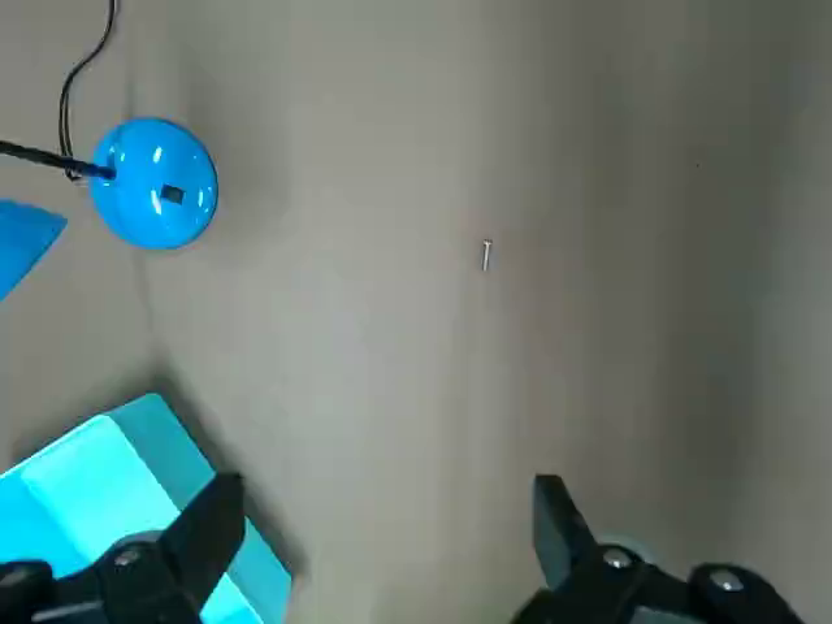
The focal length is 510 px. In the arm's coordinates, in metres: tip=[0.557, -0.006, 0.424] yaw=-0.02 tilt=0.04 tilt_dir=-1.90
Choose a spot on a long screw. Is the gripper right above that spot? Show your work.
Long screw: at (486, 255)
Spot straight below the gripper: (421, 303)
Error right in the image ≈ 0.074 m
Error up in the image ≈ 0.055 m
Image right, in the arm's axes = (cos(yaw), sin(yaw)) = (cos(-0.02), sin(-0.02)) = (1.000, -0.020)
Image up, in the arm's axes = (-sin(yaw), cos(yaw)) = (0.020, 1.000)
Move = error right · image right + error up · image up = 0.074 · (1.000, -0.020) + 0.055 · (0.020, 1.000) = (0.075, 0.054) m
Target = tip + move = (0.557, -0.006) + (0.075, 0.054) = (0.632, 0.048) m
Length of the move = √(0.075² + 0.054²) = 0.092 m
Lined up (within 0.02 m)? 0.092 ≥ 0.02, so no
